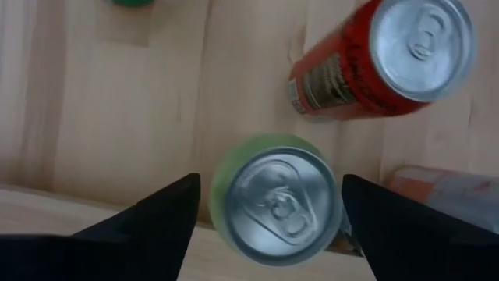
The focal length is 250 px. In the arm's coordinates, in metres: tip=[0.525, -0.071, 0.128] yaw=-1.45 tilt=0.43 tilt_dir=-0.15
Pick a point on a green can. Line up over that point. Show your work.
Green can: pixel (276, 205)
Where the gripper would land: (274, 187)
Gap right in the picture ~ 0.000 m
Gap up in the picture ~ -0.008 m
Picture right, in the arm's axes = (cos(yaw), sin(yaw)) = (cos(-1.45), sin(-1.45)) = (0.121, -0.993)
Picture up, in the arm's axes = (-sin(yaw), cos(yaw)) = (0.993, 0.121)
Move = gap right * picture right + gap up * picture up = 0.000 * (0.121, -0.993) + (-0.008) * (0.993, 0.121) = (-0.008, -0.001) m
Goal = tip + move = (0.525, -0.071) + (-0.008, -0.001) = (0.517, -0.072) m
Distance to move = sqrt((-0.008)**2 + (-0.001)**2) = 0.008 m
Already lined up (within 0.02 m)? 0.008 < 0.02, so yes
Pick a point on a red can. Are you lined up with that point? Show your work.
Red can: pixel (387, 63)
Where the gripper would land: (274, 187)
Gap right in the picture ~ 0.054 m
Gap up in the picture ~ 0.056 m
Picture right, in the arm's axes = (cos(yaw), sin(yaw)) = (cos(-1.45), sin(-1.45)) = (0.121, -0.993)
Picture up, in the arm's axes = (-sin(yaw), cos(yaw)) = (0.993, 0.121)
Move = gap right * picture right + gap up * picture up = 0.054 * (0.121, -0.993) + 0.056 * (0.993, 0.121) = (0.062, -0.047) m
Goal = tip + move = (0.525, -0.071) + (0.062, -0.047) = (0.587, -0.118) m
Distance to move = sqrt(0.062**2 + (-0.047)**2) = 0.078 m
Lined up (within 0.02 m)? 0.078 >= 0.02, so no
